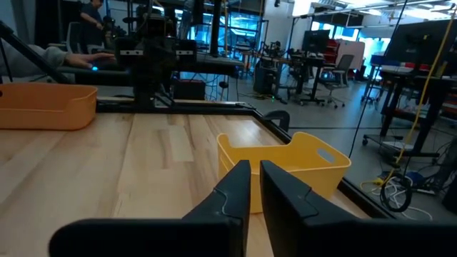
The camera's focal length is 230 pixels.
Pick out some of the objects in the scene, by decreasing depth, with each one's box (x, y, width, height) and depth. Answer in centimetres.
black computer tower: [253, 62, 23, 33]; 478.7 cm
office chair: [321, 54, 33, 55]; 450.9 cm
black standing desk: [292, 55, 43, 49]; 442.8 cm
black computer monitor: [302, 30, 28, 23]; 434.1 cm
black standing desk: [363, 71, 94, 87]; 222.6 cm
black computer monitor: [384, 20, 73, 48]; 188.4 cm
orange plastic bin: [0, 83, 97, 47]; 58.6 cm
yellow plastic bin: [217, 132, 134, 81]; 44.6 cm

